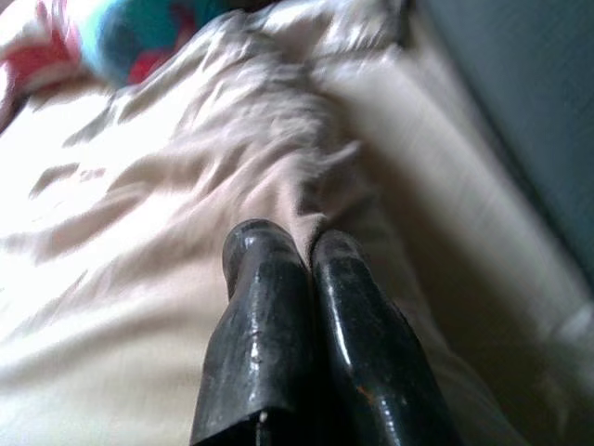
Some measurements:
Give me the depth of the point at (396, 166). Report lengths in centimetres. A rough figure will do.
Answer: 39 centimetres
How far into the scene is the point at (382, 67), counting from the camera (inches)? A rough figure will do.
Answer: 20 inches
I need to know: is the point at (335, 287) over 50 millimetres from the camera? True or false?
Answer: true
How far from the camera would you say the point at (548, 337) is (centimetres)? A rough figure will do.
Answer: 25 centimetres
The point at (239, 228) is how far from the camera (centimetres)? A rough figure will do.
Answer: 9 centimetres
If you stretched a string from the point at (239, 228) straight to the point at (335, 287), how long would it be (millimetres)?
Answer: 37 millimetres
